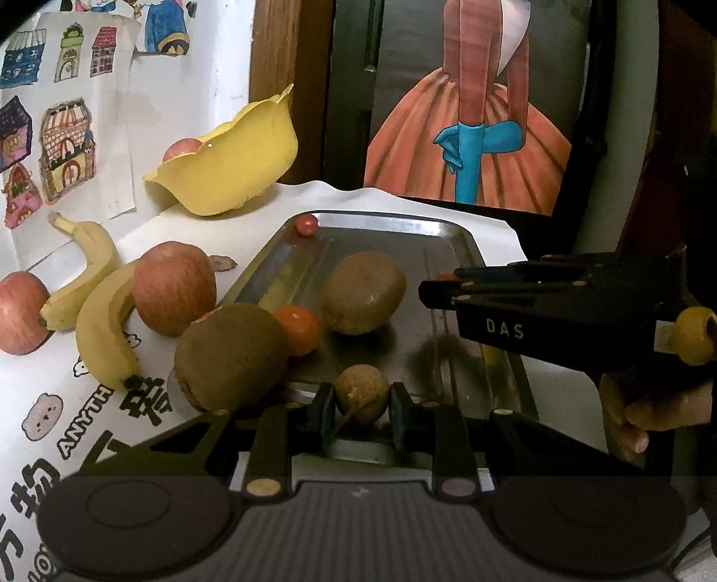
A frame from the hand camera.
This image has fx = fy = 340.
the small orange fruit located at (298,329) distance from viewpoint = 19.3 cm
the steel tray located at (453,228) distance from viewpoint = 36.3 cm
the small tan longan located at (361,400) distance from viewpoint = 14.3 cm
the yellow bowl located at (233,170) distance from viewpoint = 31.7 cm
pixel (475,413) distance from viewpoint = 17.5 cm
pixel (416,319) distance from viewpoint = 24.5 cm
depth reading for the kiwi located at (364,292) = 20.5 cm
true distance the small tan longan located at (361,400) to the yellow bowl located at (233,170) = 29.3 cm
